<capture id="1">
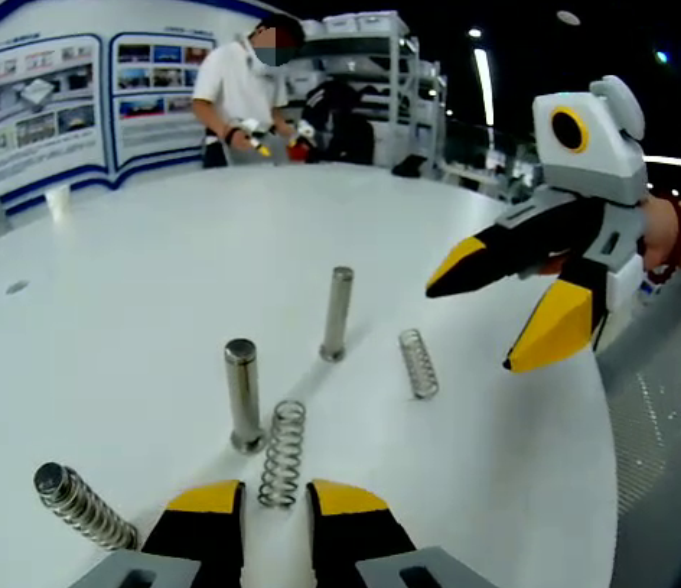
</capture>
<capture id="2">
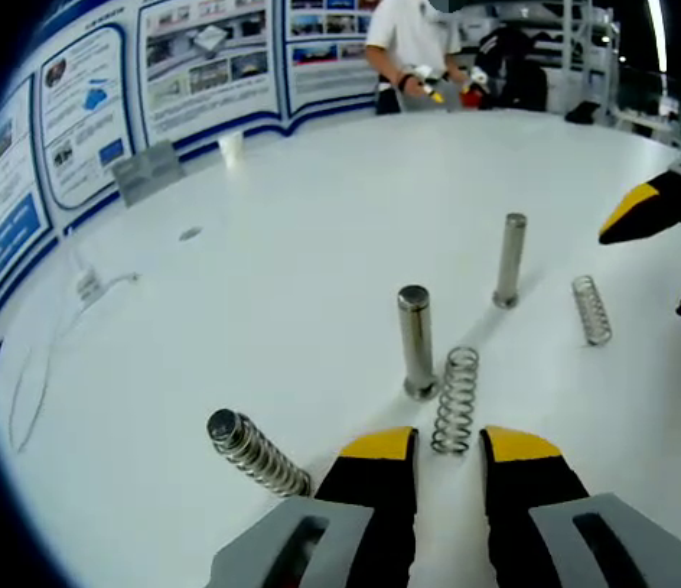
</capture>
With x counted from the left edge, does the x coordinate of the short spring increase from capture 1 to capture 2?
Yes.

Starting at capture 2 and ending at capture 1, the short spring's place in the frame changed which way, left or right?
Left.

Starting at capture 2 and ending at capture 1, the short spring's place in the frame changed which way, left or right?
Left.

